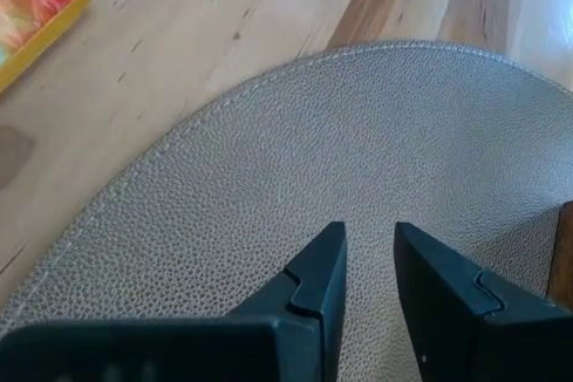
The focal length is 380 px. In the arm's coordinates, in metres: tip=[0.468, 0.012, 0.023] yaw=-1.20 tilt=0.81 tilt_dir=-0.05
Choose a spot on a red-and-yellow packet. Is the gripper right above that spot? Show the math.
Red-and-yellow packet: at (21, 6)
Going straight down, the gripper lands at: (338, 249)
Gap right in the picture ≈ -0.103 m
Gap up in the picture ≈ 0.061 m
Picture right, in the arm's axes = (cos(yaw), sin(yaw)) = (cos(-1.20), sin(-1.20)) = (0.362, -0.932)
Picture up, in the arm's axes = (-sin(yaw), cos(yaw)) = (0.932, 0.362)
Move = gap right · picture right + gap up · picture up = -0.103 · (0.362, -0.932) + 0.061 · (0.932, 0.362) = (0.020, 0.118) m
Goal = tip + move = (0.468, 0.012) + (0.020, 0.118) = (0.488, 0.130) m
Length of the move = √(0.020² + 0.118²) = 0.120 m
Lined up (within 0.02 m)? 0.120 ≥ 0.02, so no
